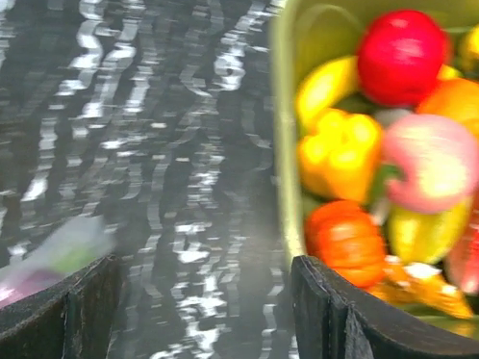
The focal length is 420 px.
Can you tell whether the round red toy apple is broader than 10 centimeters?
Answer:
no
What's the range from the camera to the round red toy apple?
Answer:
30.9 centimeters
